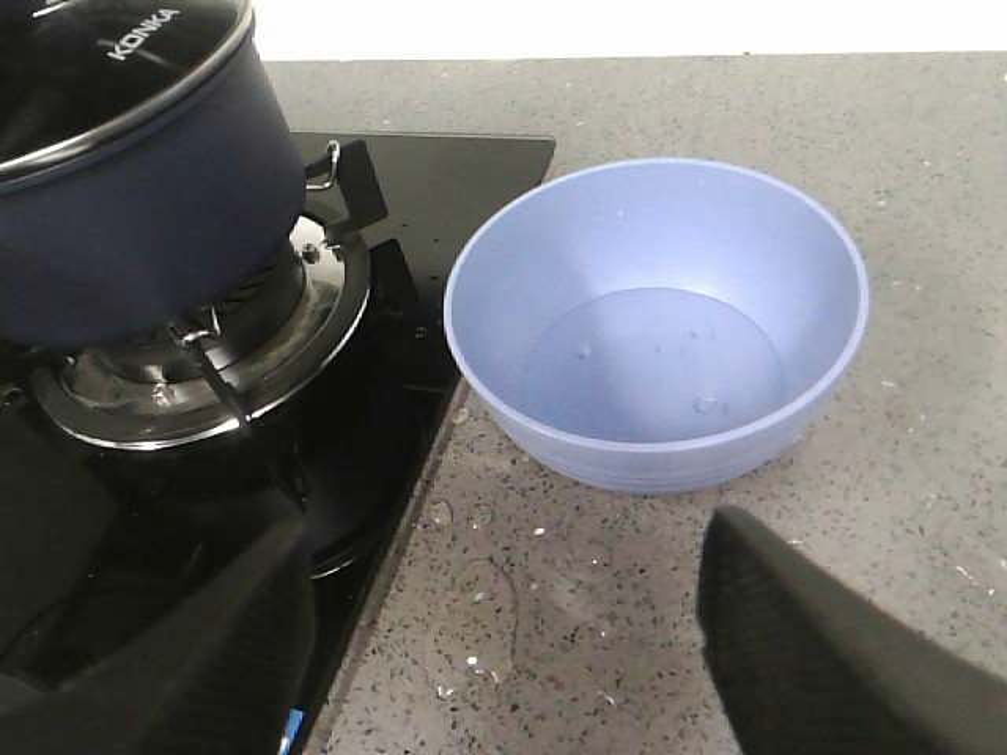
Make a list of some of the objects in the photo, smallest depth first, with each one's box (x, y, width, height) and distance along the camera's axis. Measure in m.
- dark blue pot: [0, 30, 305, 318]; 0.276 m
- black gas stove: [0, 134, 552, 618]; 0.343 m
- light blue bowl: [445, 159, 424, 333]; 0.344 m

